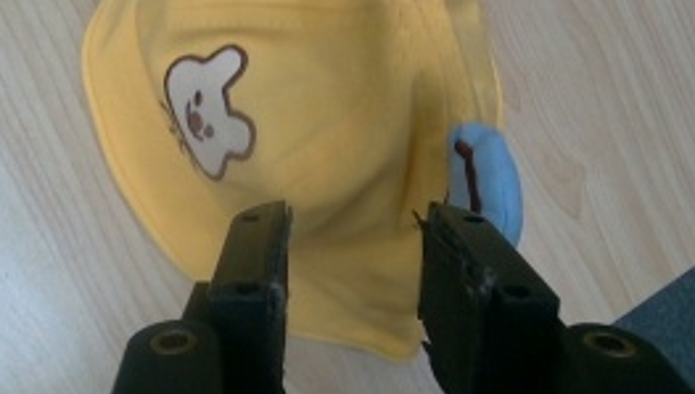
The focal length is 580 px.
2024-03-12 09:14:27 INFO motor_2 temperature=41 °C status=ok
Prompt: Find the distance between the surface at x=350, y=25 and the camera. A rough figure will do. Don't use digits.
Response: one hundred seventy-eight millimetres

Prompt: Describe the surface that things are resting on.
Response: It is a pale, light-coloured surface with a wood-grain look.

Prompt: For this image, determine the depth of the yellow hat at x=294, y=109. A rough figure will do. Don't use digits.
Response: one hundred eighty millimetres

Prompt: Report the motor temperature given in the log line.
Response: The motor temperature is 41 °C.

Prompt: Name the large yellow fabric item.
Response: It looks like a soft cloth hat.

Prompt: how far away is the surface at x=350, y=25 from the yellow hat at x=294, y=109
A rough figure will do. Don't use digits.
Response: thirty millimetres

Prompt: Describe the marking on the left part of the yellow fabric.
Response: It is a white cartoon animal face with a dark brown outline.

